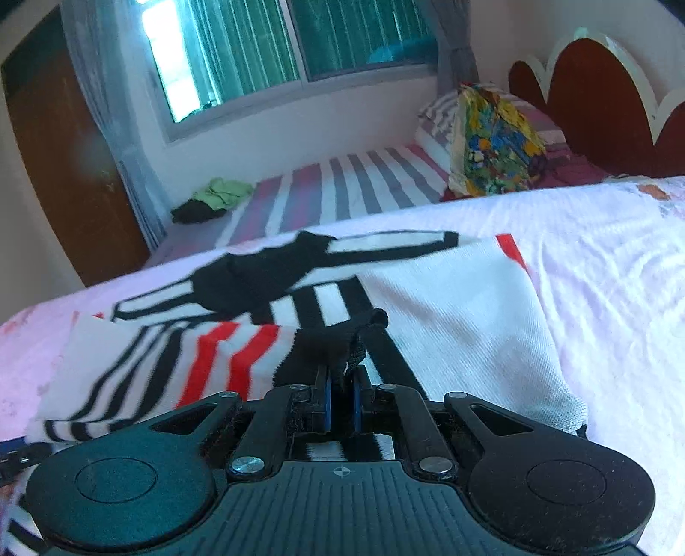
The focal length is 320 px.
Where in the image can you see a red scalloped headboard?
[600, 107]

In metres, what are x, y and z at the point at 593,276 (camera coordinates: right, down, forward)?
(0.221, -0.015, 0.217)

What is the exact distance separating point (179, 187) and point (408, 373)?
1878 millimetres

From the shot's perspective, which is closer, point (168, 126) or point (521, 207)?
point (521, 207)

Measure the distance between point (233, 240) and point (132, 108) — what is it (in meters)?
1.205

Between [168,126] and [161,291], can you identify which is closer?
[161,291]

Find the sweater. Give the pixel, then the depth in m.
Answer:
(450, 308), 0.207 m

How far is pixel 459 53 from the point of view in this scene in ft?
4.013

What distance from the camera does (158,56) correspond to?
1.202m

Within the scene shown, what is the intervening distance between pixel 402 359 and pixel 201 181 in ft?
5.888

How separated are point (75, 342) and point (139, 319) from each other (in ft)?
0.360

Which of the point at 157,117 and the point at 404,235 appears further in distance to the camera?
the point at 157,117

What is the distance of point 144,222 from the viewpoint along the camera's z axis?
153.2 centimetres

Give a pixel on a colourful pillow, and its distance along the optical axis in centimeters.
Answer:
[492, 141], 95.2 centimeters

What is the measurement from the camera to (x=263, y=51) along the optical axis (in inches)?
51.17

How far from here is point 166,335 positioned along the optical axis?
264 mm

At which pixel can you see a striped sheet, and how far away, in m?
[343, 188], 1.224 m

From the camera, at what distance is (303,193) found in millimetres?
1288

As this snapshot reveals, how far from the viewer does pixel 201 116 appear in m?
1.442

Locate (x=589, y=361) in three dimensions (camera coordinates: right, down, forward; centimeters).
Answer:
(16.7, 4.5, 16.4)

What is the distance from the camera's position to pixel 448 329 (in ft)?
0.652
